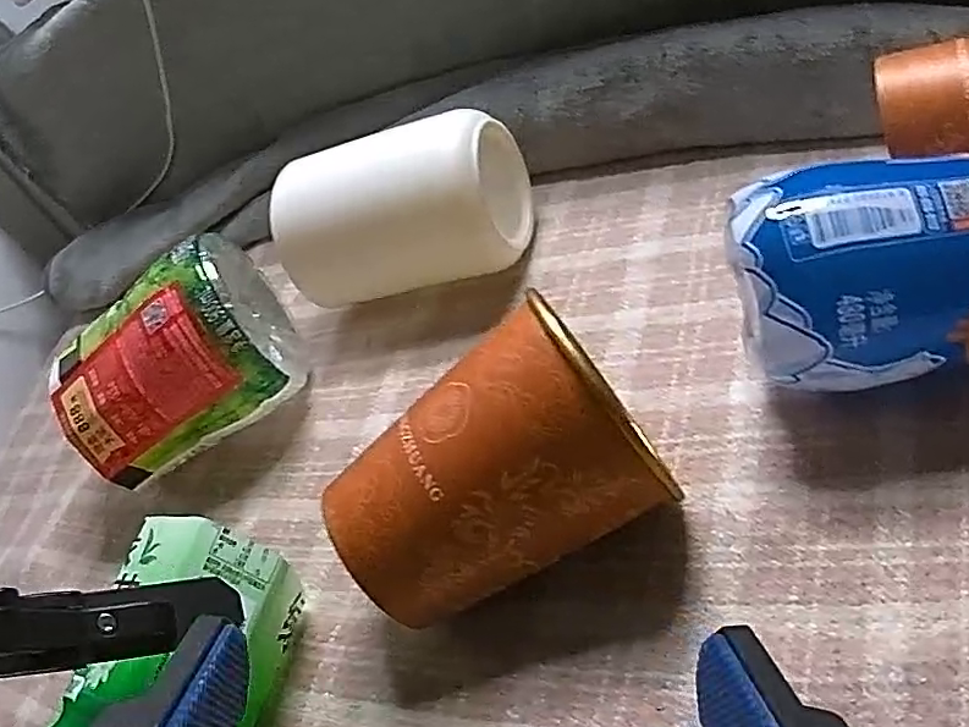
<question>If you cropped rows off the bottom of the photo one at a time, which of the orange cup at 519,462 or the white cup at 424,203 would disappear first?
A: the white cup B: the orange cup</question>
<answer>B</answer>
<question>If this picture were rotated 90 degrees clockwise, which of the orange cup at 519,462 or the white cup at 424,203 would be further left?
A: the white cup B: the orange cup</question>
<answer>B</answer>
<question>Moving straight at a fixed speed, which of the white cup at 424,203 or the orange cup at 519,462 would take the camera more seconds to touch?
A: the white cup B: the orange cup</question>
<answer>A</answer>
